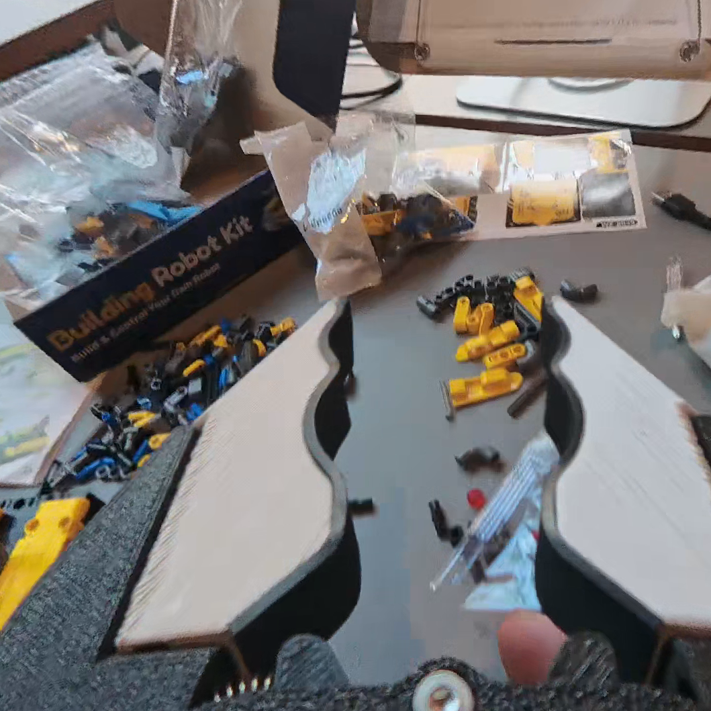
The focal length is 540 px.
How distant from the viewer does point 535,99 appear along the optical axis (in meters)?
0.47

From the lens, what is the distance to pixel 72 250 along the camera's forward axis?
445 mm

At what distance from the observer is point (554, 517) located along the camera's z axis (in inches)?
2.81

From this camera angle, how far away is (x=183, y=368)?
35.7 centimetres

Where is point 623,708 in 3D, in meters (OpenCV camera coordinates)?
(0.026, 0.034, 0.047)

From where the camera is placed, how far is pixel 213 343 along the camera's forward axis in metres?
0.36

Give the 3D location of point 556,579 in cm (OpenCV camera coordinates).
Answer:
(2.8, 3.0, 6.8)

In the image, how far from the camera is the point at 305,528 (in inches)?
2.98

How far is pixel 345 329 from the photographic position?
0.430 ft

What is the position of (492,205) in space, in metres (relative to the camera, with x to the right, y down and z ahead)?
(0.105, -0.111, 0.387)

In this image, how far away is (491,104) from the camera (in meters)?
0.48

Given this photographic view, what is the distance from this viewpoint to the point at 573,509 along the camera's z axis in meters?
0.07
